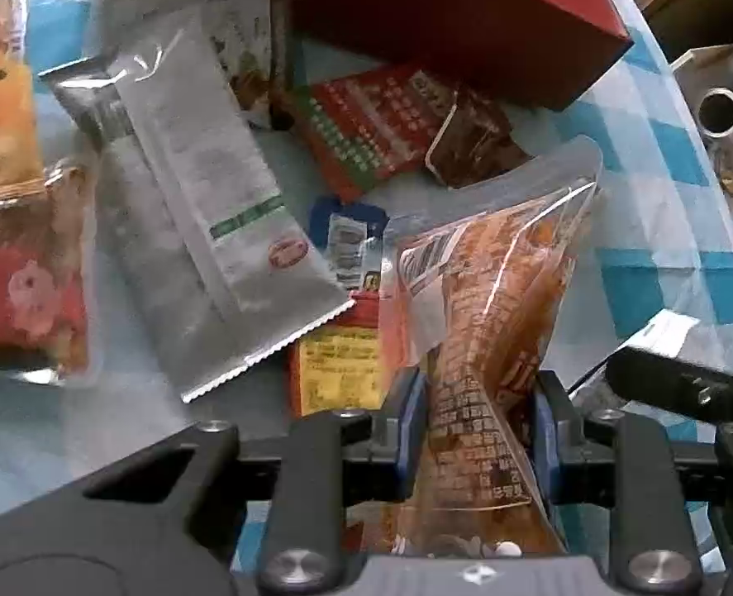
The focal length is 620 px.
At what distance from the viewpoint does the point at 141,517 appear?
7.1 centimetres

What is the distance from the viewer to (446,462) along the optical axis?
0.13 m

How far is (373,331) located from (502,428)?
11.2 centimetres

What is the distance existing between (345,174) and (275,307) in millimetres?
71

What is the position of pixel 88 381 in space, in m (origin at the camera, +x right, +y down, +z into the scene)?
(-0.097, 0.030, 0.197)

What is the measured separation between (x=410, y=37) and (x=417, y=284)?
193 mm

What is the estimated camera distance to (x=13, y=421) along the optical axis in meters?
0.18

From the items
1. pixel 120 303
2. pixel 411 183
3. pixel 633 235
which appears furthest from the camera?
pixel 633 235

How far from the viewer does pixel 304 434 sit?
9.8cm

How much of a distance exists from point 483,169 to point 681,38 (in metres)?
0.67

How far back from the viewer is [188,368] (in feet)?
0.69

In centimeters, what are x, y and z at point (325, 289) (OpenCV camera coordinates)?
(-1.6, -0.3, 23.1)

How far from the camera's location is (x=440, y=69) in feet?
1.04

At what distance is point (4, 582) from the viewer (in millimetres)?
57

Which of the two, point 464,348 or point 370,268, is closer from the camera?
point 464,348

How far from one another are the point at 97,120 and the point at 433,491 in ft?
0.56

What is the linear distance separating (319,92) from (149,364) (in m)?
0.14

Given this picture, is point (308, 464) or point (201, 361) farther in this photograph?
point (201, 361)

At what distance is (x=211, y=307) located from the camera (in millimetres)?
212

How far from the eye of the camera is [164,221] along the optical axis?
20.9 cm

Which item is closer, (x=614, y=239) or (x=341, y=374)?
(x=341, y=374)

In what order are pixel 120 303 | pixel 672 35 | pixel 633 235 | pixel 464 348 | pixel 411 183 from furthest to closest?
pixel 672 35 → pixel 633 235 → pixel 411 183 → pixel 120 303 → pixel 464 348

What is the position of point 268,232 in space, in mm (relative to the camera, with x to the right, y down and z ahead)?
(-36, -23, 223)
